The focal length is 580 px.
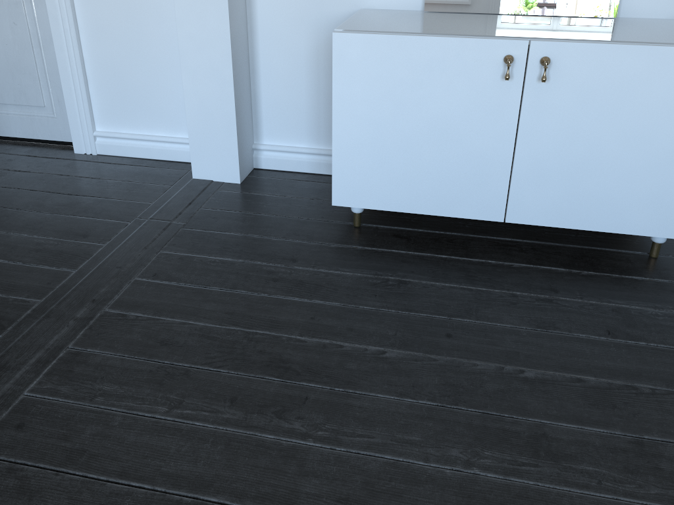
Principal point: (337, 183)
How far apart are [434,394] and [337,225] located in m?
0.90

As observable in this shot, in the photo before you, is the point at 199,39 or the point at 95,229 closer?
the point at 95,229

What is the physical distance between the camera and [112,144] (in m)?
2.81

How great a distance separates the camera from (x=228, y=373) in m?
1.48

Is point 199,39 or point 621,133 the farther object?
point 199,39

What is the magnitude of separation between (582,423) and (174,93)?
209cm

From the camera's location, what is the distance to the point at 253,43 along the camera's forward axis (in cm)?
248

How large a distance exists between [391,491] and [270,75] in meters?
1.79

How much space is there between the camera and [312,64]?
247 centimetres

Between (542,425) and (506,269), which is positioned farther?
(506,269)

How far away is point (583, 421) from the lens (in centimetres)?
134

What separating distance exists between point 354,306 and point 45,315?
2.94 feet

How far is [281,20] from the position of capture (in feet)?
7.93

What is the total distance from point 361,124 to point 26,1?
181 centimetres

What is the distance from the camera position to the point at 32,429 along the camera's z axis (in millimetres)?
1302

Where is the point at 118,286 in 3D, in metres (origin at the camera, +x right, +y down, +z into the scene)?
(-0.69, 0.32, 1.82)

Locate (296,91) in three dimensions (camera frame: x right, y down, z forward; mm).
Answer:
(-177, -401, 2530)

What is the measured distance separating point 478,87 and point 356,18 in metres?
4.04

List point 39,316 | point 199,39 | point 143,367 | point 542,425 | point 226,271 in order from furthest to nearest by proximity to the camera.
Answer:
point 199,39 → point 226,271 → point 39,316 → point 143,367 → point 542,425

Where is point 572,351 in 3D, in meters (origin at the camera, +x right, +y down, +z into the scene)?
(0.63, 0.45, 1.56)

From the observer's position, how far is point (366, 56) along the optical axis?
6.04 feet

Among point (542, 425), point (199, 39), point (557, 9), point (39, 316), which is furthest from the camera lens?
point (199, 39)

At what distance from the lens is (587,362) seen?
152 cm
